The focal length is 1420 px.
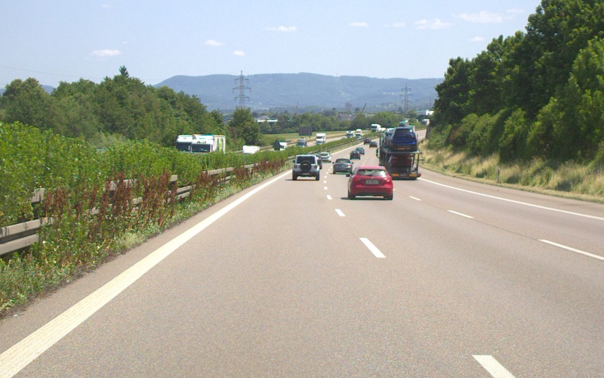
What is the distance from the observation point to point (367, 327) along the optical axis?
13.3m

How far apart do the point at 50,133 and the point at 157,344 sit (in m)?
9.09

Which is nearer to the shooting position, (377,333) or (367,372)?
(367,372)

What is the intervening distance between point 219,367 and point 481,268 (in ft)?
35.5

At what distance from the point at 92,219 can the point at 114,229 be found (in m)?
1.31

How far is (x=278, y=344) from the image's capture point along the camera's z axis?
1209 cm

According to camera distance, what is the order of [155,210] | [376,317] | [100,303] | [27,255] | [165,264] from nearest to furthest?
[376,317] < [100,303] < [27,255] < [165,264] < [155,210]

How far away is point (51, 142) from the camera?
66.6 ft

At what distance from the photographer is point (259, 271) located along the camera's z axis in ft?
65.1

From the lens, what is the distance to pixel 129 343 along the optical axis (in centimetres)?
1187

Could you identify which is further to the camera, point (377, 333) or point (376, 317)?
point (376, 317)

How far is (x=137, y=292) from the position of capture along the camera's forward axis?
1651 centimetres

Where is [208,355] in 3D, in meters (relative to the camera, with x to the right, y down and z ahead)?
(-0.74, 1.31, 11.28)

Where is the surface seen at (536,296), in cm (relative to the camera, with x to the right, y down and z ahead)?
(275, 125, 1672)

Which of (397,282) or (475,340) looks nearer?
(475,340)

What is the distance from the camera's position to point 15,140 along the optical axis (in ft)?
56.1

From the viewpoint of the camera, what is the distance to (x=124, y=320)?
13622 millimetres

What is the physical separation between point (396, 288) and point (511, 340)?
17.0 feet

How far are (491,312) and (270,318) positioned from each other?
2387 millimetres

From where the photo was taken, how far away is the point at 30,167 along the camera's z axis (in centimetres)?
1807

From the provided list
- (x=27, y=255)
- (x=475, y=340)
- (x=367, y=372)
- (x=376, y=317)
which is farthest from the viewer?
(x=27, y=255)

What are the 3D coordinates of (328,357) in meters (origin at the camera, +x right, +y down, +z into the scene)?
(0.21, 1.33, 11.33)

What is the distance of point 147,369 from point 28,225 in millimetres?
7398
